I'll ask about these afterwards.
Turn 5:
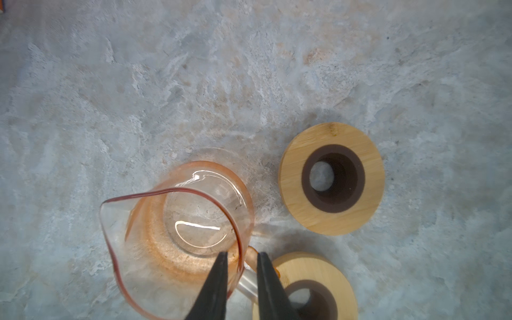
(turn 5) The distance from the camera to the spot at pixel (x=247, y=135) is 19 cm.
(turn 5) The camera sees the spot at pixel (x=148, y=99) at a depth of 19 cm.
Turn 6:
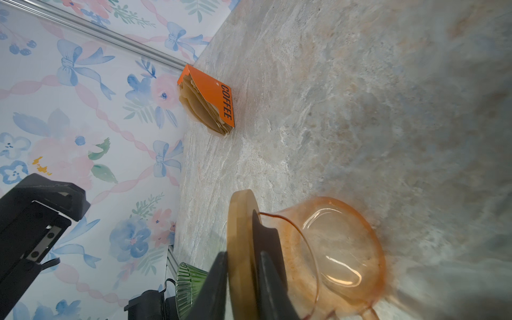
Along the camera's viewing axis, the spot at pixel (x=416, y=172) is 15 cm out.
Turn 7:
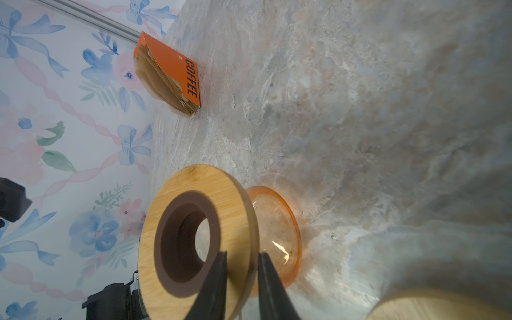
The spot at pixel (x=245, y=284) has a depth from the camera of 9 cm.
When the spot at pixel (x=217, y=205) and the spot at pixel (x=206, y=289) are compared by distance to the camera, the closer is the spot at pixel (x=206, y=289).
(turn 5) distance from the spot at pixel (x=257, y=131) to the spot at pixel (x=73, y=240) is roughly 22 cm
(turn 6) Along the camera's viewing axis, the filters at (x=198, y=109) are 40 cm out.
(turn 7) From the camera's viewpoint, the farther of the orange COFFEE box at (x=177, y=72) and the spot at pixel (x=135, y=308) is the spot at pixel (x=135, y=308).
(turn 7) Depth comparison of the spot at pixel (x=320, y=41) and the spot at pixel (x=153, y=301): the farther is the spot at pixel (x=320, y=41).
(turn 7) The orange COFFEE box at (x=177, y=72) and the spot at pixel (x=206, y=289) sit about 37 cm from each other.
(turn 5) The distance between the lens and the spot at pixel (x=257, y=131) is 20 cm.
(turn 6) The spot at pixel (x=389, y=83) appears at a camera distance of 17 cm.
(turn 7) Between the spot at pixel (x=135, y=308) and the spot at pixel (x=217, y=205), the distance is 48 cm.
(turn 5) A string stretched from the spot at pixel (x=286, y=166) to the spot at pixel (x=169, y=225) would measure 13 cm.
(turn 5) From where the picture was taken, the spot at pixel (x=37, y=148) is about 19 cm away.
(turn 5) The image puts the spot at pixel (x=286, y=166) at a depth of 17 cm.
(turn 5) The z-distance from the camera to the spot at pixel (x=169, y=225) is 19 cm.
